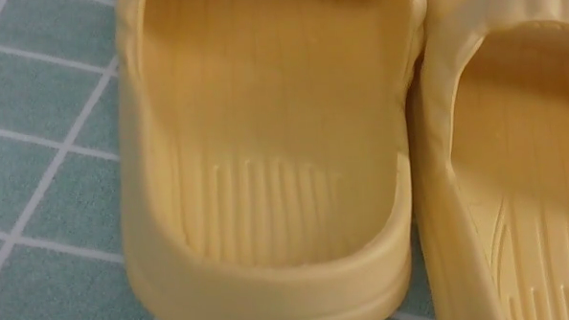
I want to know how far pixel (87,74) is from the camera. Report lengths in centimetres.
31.0
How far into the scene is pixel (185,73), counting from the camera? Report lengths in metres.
0.294
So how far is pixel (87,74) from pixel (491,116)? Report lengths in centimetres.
14.0
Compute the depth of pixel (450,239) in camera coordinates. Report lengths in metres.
0.239
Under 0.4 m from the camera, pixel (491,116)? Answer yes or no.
Yes.
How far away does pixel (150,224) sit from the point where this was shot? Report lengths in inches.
8.8
